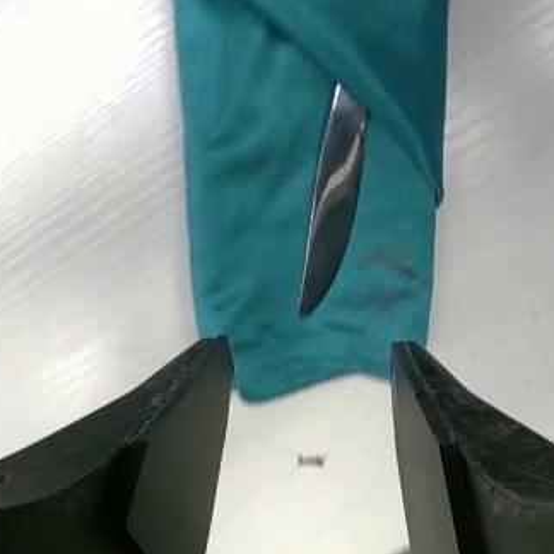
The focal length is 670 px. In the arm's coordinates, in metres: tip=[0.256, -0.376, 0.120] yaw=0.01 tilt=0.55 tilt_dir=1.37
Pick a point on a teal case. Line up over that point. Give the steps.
Teal case: at (305, 14)
Spot straight below the gripper: (284, 230)
Gap right in the image ≈ 0.008 m
Gap up in the image ≈ 0.072 m
Image right, in the arm's axes = (cos(yaw), sin(yaw)) = (cos(0.01), sin(0.01)) = (1.000, 0.010)
Image up, in the arm's axes = (-sin(yaw), cos(yaw)) = (-0.010, 1.000)
Move = gap right × image right + gap up × image up = 0.008 × (1.000, 0.010) + 0.072 × (-0.010, 1.000) = (0.007, 0.072) m
New position = tip + move = (0.256, -0.376) + (0.007, 0.072) = (0.263, -0.304) m
Distance to move = √(0.007² + 0.072²) = 0.072 m
Lined up before moving (within 0.02 m)? 0.072 ≥ 0.02, so no
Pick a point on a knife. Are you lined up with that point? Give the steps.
Knife: at (330, 202)
Spot straight below the gripper: (284, 230)
Gap right in the image ≈ 0.016 m
Gap up in the image ≈ 0.009 m
Image right, in the arm's axes = (cos(yaw), sin(yaw)) = (cos(0.01), sin(0.01)) = (1.000, 0.010)
Image up, in the arm's axes = (-sin(yaw), cos(yaw)) = (-0.010, 1.000)
Move = gap right × image right + gap up × image up = 0.016 × (1.000, 0.010) + 0.009 × (-0.010, 1.000) = (0.016, 0.009) m
New position = tip + move = (0.256, -0.376) + (0.016, 0.009) = (0.272, -0.367) m
Distance to move = √(0.016² + 0.009²) = 0.018 m
Lined up (within 0.02 m)? 0.018 < 0.02, so yes
